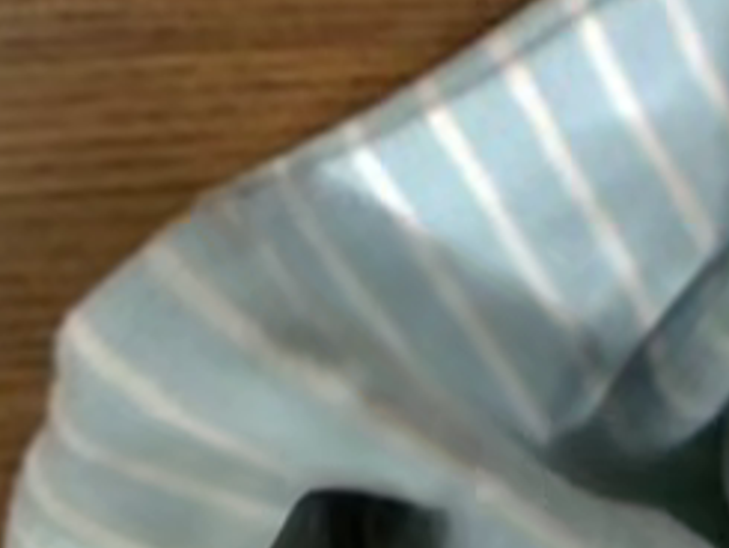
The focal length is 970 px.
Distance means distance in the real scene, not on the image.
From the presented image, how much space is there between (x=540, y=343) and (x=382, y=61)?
38 millimetres

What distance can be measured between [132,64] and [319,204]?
0.028 meters

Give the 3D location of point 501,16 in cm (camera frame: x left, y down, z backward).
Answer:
(-1.6, -3.0, -11.1)

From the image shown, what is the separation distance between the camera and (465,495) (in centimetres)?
10.8

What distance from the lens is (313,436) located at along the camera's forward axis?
0.357ft

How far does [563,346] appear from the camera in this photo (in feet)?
0.380

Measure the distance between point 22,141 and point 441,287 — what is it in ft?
0.172

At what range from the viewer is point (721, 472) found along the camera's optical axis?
0.117m

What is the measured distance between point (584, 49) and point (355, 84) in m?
0.027

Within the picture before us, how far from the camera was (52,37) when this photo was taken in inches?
4.33

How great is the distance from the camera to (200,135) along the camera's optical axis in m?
0.115

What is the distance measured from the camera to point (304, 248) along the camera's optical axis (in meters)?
0.110

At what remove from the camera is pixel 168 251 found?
0.109 m

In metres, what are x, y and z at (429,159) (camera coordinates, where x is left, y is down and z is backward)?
(-0.007, -0.013, -0.109)

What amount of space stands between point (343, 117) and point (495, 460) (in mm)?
43

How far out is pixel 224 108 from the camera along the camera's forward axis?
11.4cm

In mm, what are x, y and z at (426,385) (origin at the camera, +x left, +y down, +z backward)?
(-7, 12, -111)
